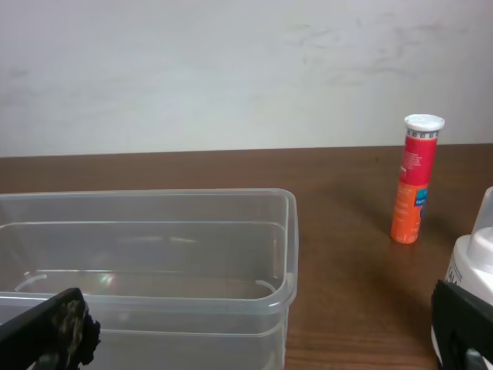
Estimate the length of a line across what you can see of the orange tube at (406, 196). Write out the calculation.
Actual size: about 14.2 cm
Edges: (396, 242), (425, 114)
Size in the image = sqrt((425 - 396)^2 + (242 - 114)^2) = 131 px
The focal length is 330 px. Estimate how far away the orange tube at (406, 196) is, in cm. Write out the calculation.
Depth = focal length * actual size / size in the image = 330 * 14.2 / 131 = 35.8 cm
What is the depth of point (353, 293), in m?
0.313
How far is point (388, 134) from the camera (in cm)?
61.4
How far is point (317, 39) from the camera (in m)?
0.547
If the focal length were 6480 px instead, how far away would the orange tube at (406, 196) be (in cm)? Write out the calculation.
Depth = focal length * actual size / size in the image = 6480 * 14.2 / 131 = 702.4 cm
